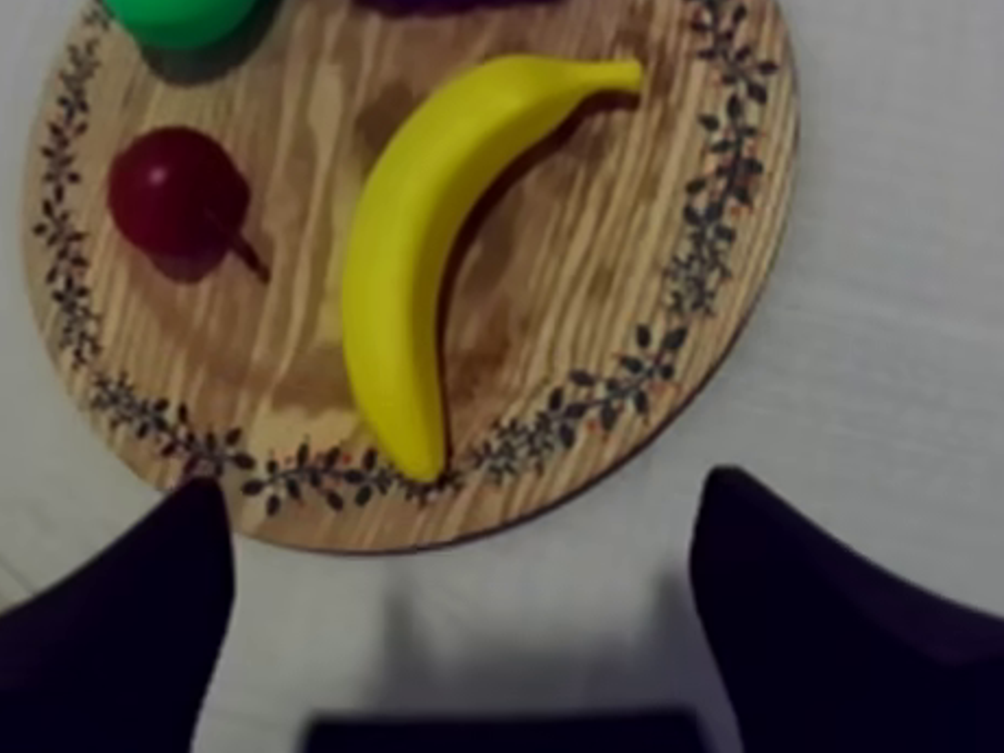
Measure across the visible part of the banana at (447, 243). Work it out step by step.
True size ≈ 13.7 cm
Edge pixels: (360, 413), (543, 58)
Apparent size = √((543 − 360)² + (413 − 58)²) = 399 px
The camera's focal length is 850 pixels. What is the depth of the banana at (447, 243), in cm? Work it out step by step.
Depth = focal length × true size / apparent size = 850 × 13.7 / 399 = 29.2 cm
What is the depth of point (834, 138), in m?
0.27
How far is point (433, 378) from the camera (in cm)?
27.4
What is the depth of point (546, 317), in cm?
28.9
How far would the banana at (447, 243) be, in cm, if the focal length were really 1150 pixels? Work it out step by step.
Depth = focal length × true size / apparent size = 1150 × 13.7 / 399 = 39.5 cm
